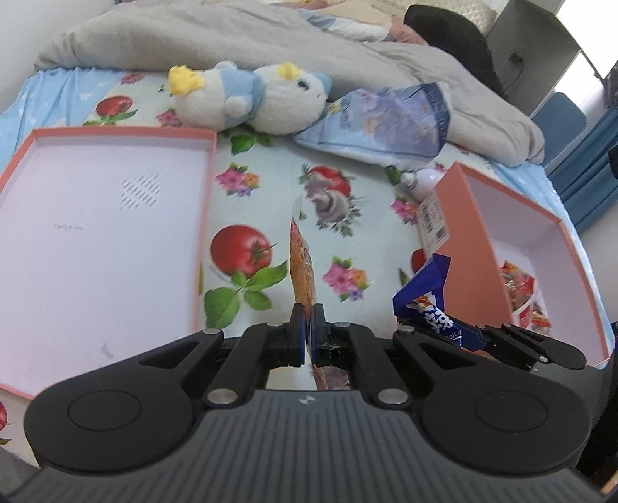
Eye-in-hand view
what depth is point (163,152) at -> The camera is 34.7 cm from point (163,152).
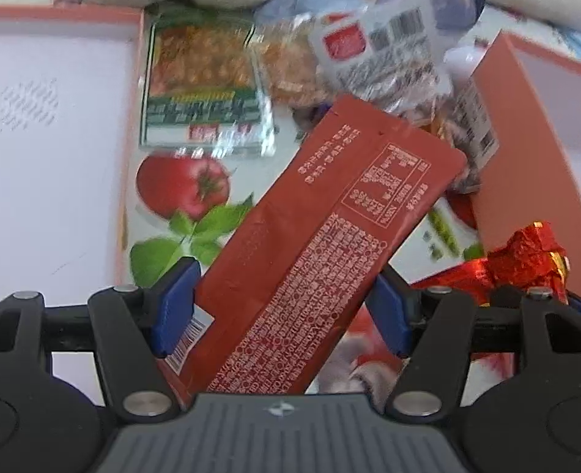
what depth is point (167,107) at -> The camera is 34.6 cm from point (167,107).
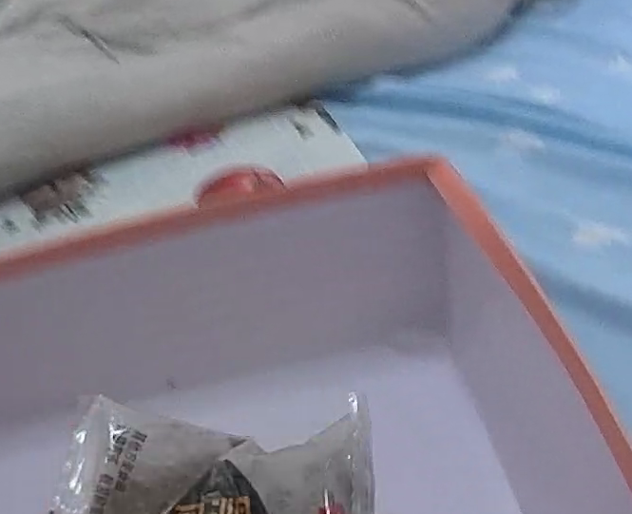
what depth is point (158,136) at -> The camera is 59.4 cm from point (158,136).
